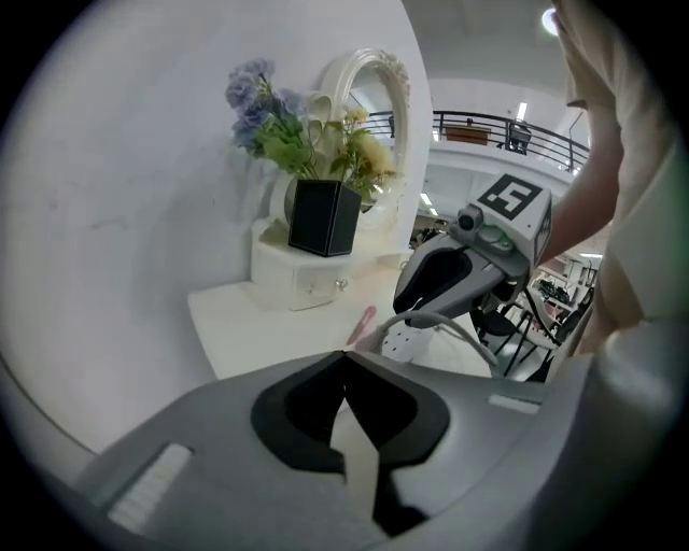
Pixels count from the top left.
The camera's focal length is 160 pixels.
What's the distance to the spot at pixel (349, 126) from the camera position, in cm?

The camera is 26.5 cm from the spot at pixel (349, 126).

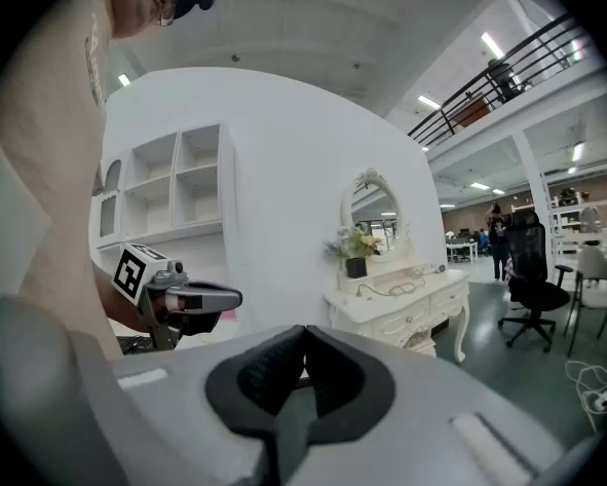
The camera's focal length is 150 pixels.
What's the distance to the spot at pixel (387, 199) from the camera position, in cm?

The camera is 119.5 cm from the spot at pixel (387, 199).

